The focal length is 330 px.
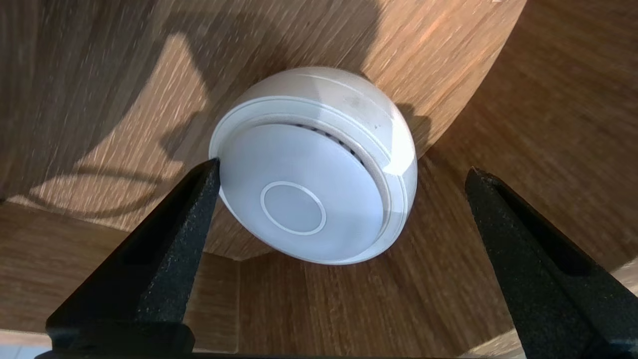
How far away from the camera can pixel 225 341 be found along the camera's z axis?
19.3 cm

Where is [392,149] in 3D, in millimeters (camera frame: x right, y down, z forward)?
(25, -11, 106)

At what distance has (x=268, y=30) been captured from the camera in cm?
13.8

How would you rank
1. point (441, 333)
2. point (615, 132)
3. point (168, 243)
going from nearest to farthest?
point (168, 243) → point (615, 132) → point (441, 333)

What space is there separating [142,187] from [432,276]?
0.162 meters

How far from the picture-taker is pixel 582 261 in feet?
0.254

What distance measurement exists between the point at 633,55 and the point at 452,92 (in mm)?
72

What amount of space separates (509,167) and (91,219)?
226mm

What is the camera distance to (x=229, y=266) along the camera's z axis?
8.99 inches

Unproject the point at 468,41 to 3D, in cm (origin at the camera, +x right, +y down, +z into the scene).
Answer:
(7.2, -6.8, 15.3)

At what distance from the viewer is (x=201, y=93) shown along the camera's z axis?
5.96 inches

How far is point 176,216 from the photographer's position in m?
0.098

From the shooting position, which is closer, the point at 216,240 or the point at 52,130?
the point at 52,130

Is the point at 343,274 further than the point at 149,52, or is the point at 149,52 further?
the point at 343,274

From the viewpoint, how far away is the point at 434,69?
0.160m

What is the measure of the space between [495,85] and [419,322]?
122 mm

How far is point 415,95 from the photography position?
0.168m

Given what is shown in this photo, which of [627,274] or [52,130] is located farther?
[52,130]

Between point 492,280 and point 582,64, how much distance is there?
0.092 meters

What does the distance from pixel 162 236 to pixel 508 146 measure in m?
0.147

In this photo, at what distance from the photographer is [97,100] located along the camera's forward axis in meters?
0.146

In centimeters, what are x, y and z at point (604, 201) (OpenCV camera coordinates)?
(9.9, 0.6, 11.0)

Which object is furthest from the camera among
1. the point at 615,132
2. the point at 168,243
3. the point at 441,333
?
the point at 441,333
